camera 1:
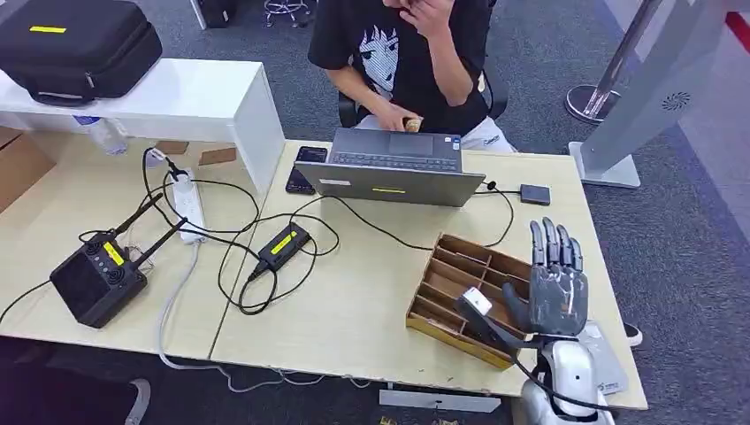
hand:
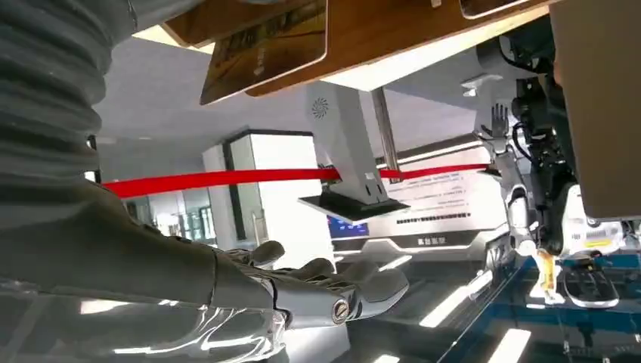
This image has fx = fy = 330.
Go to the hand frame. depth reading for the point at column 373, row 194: 1.53 metres
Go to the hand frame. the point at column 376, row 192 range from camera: 1.55 metres
